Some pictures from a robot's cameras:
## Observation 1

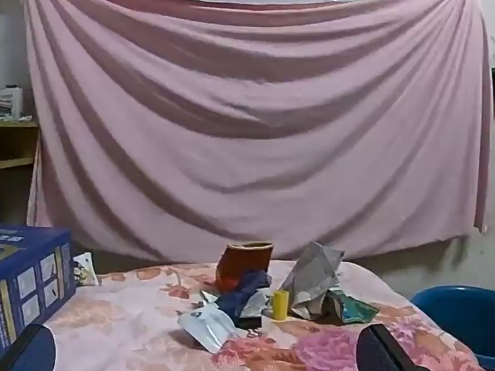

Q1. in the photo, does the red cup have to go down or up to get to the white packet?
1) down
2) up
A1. 1) down

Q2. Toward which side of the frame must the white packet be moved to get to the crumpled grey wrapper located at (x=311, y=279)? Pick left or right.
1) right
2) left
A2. 1) right

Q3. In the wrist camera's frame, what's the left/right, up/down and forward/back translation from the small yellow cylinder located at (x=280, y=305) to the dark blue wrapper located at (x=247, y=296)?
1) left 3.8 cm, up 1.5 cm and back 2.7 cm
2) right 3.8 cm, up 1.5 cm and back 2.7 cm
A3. 1) left 3.8 cm, up 1.5 cm and back 2.7 cm

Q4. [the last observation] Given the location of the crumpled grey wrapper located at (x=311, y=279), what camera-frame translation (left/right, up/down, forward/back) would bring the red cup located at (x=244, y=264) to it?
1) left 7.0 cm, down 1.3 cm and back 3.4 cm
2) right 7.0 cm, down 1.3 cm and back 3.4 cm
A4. 2) right 7.0 cm, down 1.3 cm and back 3.4 cm

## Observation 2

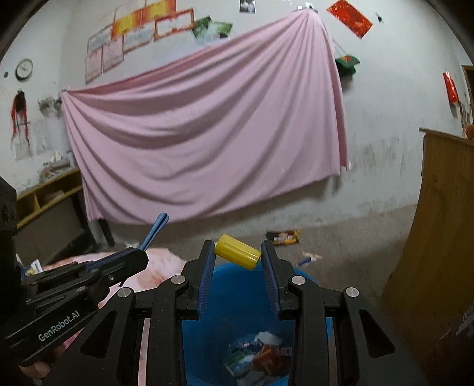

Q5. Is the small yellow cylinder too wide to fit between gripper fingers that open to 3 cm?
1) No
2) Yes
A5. 1) No

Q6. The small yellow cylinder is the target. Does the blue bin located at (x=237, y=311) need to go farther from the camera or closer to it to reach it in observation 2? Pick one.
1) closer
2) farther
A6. 1) closer

